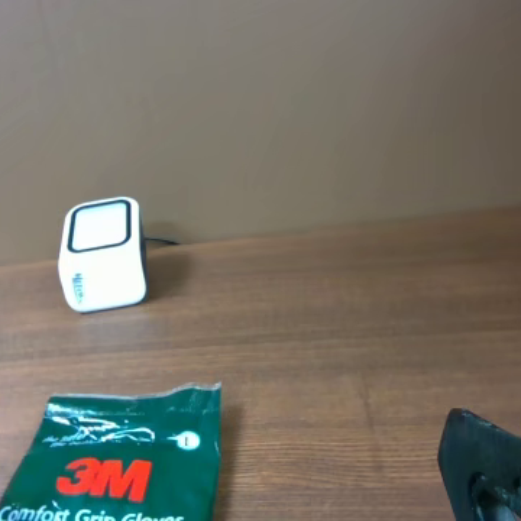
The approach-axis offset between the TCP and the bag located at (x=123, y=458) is 15.2 cm.
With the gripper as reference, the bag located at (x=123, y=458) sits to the left.
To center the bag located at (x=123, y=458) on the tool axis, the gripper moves 6.0 cm left and 17.5 cm down.
